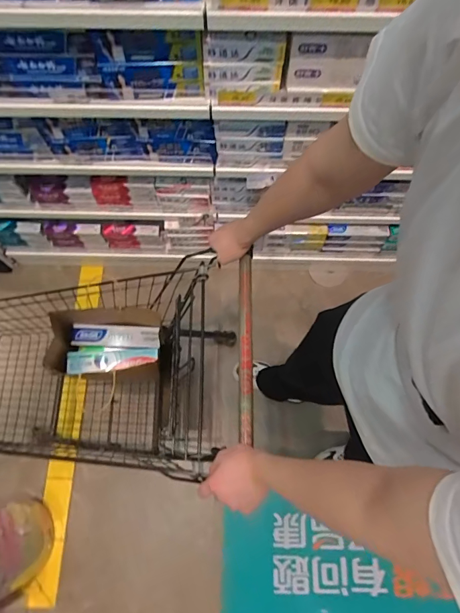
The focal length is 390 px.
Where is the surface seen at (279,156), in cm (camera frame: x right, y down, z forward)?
(14.5, -44.0, 113.7)

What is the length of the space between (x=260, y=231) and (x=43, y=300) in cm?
58.9

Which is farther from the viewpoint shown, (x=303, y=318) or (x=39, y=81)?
(x=303, y=318)

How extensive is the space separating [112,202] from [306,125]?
73.9 cm

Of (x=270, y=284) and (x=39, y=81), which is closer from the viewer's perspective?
(x=39, y=81)

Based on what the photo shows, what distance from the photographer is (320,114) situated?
97.6 centimetres

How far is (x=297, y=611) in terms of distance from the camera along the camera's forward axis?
159.5cm

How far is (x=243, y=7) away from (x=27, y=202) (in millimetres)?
1055

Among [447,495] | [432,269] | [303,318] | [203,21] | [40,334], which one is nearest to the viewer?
[447,495]

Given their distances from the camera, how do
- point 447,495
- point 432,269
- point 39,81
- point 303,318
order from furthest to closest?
point 303,318 > point 39,81 > point 432,269 > point 447,495

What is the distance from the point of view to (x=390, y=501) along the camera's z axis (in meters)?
0.365

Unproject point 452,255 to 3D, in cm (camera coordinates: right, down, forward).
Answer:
(17.8, -4.1, 30.9)

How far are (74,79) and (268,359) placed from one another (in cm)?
111.3

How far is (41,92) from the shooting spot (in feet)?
3.125

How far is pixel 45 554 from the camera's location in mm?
1381

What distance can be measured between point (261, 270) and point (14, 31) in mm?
1166

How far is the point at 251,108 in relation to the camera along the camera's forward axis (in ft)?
3.164

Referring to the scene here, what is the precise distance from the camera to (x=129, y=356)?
1.005 meters

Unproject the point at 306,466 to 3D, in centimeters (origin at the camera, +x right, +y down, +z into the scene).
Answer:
(9.7, 20.4, 49.3)

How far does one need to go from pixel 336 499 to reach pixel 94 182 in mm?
1203

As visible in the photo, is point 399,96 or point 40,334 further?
point 40,334

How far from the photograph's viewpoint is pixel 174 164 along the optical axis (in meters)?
1.185

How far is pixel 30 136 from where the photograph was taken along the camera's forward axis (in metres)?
1.087
